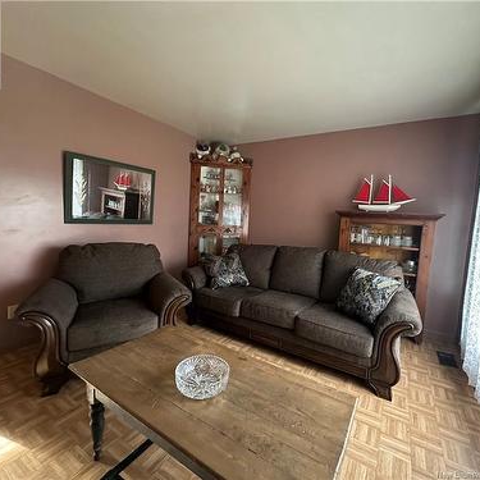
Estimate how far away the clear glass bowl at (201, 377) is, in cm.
112.4
